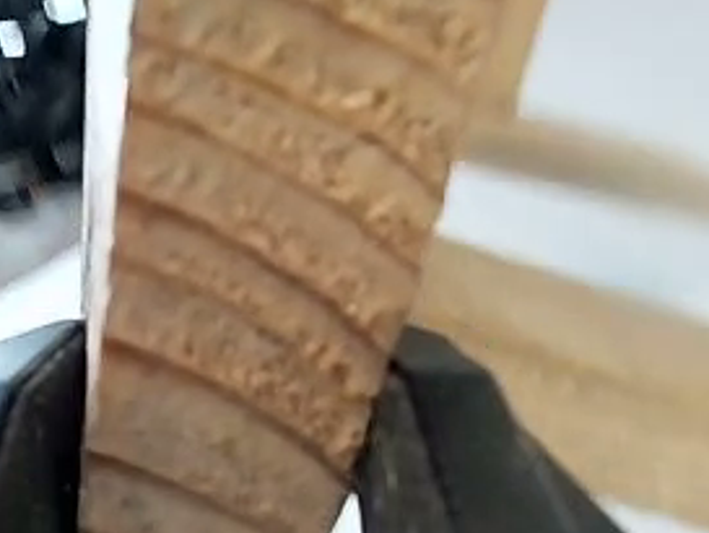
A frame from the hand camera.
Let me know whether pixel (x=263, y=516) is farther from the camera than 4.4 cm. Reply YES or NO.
YES
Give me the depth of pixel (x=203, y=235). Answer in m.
0.075 m
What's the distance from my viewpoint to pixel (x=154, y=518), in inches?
3.3 in
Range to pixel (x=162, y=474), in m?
0.081 m
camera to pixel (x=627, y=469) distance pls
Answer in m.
0.131 m
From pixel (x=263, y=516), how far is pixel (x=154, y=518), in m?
0.012 m
